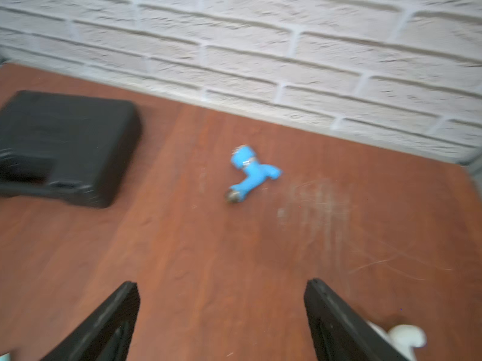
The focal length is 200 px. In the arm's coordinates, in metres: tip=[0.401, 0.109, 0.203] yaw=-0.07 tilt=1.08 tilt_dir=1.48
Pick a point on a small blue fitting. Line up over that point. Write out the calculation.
Small blue fitting: at (244, 159)
Spot straight below the gripper: (219, 317)
Offset right in the image ≈ 0.039 m
Offset up in the image ≈ 0.222 m
Image right, in the arm's axes = (cos(yaw), sin(yaw)) = (cos(-0.07), sin(-0.07)) = (0.998, -0.070)
Image up, in the arm's axes = (-sin(yaw), cos(yaw)) = (0.070, 0.998)
Move = offset right * image right + offset up * image up = 0.039 * (0.998, -0.070) + 0.222 * (0.070, 0.998) = (0.054, 0.219) m
Target = tip + move = (0.401, 0.109) + (0.054, 0.219) = (0.455, 0.328) m
Distance to move = sqrt(0.054^2 + 0.219^2) = 0.226 m
Lined up before the move (within 0.02 m)? 0.226 >= 0.02, so no
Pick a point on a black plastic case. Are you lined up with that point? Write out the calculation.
Black plastic case: at (53, 147)
Spot straight below the gripper: (219, 317)
Offset right in the image ≈ -0.253 m
Offset up in the image ≈ 0.194 m
Image right, in the arm's axes = (cos(yaw), sin(yaw)) = (cos(-0.07), sin(-0.07)) = (0.998, -0.070)
Image up, in the arm's axes = (-sin(yaw), cos(yaw)) = (0.070, 0.998)
Move = offset right * image right + offset up * image up = -0.253 * (0.998, -0.070) + 0.194 * (0.070, 0.998) = (-0.239, 0.211) m
Target = tip + move = (0.401, 0.109) + (-0.239, 0.211) = (0.162, 0.320) m
Distance to move = sqrt((-0.239)^2 + 0.211^2) = 0.319 m
Lined up (within 0.02 m)? 0.319 >= 0.02, so no
